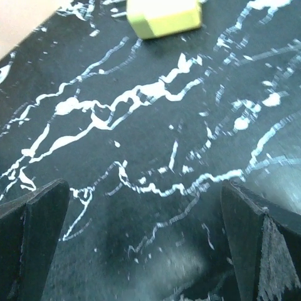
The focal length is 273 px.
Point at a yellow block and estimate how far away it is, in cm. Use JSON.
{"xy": [164, 15], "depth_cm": 17.1}
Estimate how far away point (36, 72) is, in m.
0.23
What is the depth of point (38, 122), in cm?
21.8
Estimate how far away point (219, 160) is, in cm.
16.0
